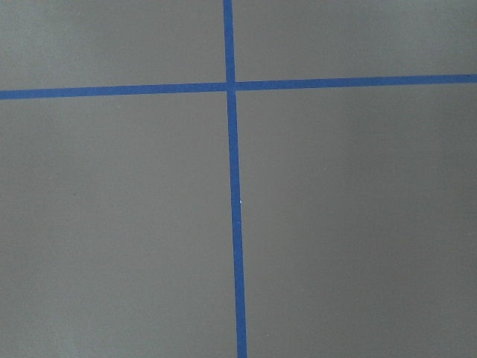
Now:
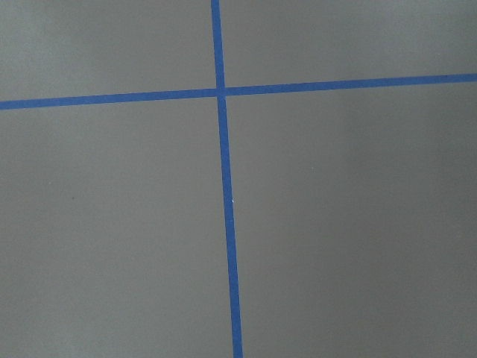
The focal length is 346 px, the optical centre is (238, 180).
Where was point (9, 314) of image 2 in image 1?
[7, 312]
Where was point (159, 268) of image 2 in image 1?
[163, 270]
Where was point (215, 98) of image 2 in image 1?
[225, 92]
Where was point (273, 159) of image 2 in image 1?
[283, 159]
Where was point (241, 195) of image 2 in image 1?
[249, 196]
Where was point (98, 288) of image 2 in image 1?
[99, 288]
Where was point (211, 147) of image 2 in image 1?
[219, 144]
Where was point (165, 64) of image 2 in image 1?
[173, 55]
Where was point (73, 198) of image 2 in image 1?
[74, 195]
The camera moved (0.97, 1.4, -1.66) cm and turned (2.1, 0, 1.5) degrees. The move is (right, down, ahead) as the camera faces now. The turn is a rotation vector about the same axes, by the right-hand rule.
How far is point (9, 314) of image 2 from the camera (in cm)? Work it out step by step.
In image 1: (7, 312)
Lens distortion: small
Corrected for the turn = (7, 312) rotated by (-2.1, 0, -1.5) degrees = (7, 333)
Disparity in y = 333 - 314 = 19 px
Pixels from centre = 333 - 180 = 153 px
Depth = (focal length × move down - pixels from centre × move ahead) / disparity = (346 × 1.4 - 153 × (-1.66)) / 19 = (484.4 - (-253.98)) / 19 = 738.38 / 19 = 38.9 cm
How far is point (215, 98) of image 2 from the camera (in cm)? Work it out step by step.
In image 1: (225, 92)
Lens distortion: small
Corrected for the turn = (225, 92) rotated by (-2.1, 0, -1.5) degrees = (223, 106)
Disparity in x = 223 - 215 = 8 px, too small to triangulate
Depth by eye ≈ 40.6 cm
